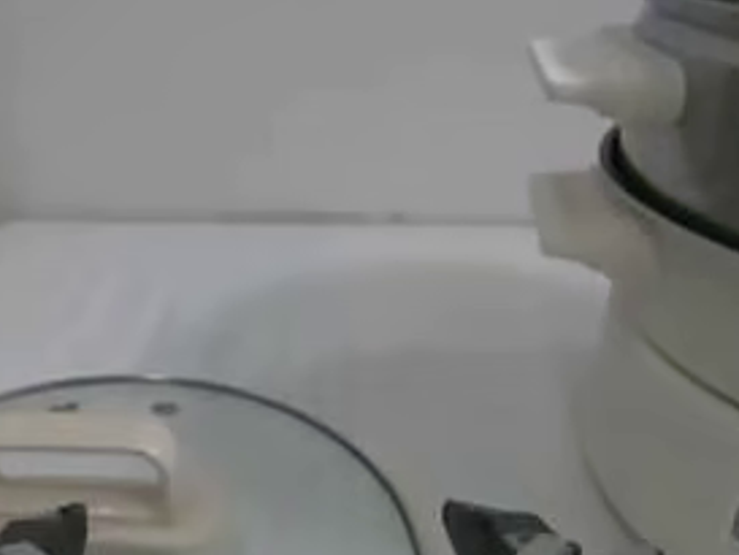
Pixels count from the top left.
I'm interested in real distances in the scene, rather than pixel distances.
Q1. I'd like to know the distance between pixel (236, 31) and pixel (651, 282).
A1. 42.6cm

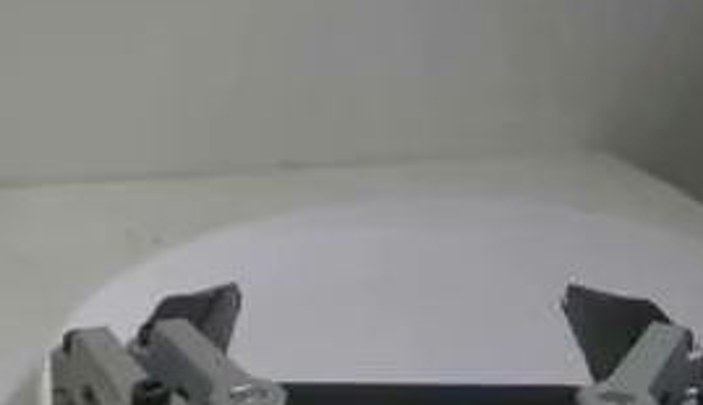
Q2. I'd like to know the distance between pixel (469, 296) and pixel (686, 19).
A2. 40.7cm

